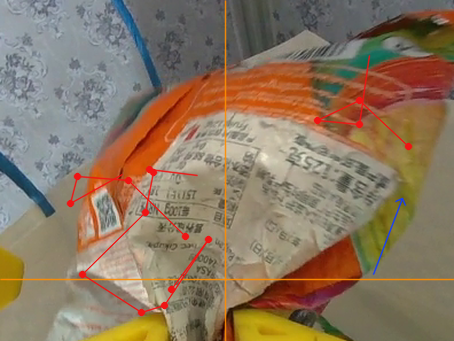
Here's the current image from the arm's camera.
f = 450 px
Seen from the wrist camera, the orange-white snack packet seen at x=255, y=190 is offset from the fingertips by 9 millimeters to the right.
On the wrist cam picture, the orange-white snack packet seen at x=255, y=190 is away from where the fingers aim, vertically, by 31 millimeters up.
